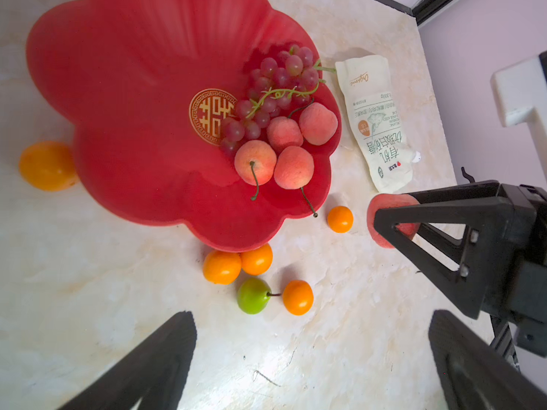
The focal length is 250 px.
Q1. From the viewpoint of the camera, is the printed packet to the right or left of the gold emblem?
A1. Right

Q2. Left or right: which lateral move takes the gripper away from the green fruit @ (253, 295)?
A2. Right

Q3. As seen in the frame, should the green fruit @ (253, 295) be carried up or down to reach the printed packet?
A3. Up

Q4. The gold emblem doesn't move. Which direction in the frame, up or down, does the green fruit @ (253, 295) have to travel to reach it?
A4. Up

